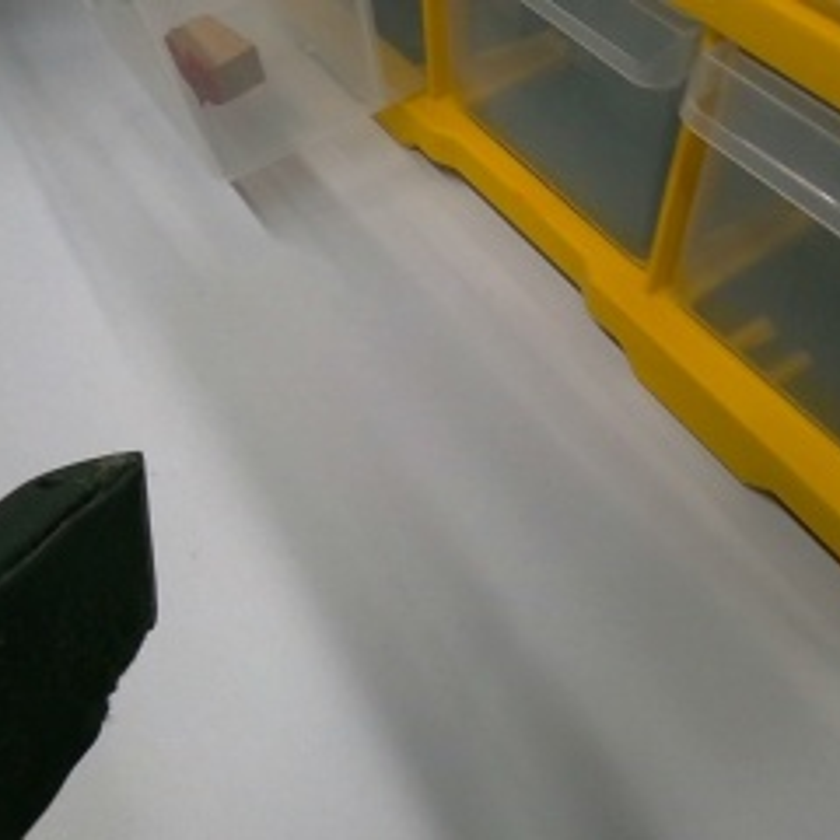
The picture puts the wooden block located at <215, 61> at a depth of 238 mm.
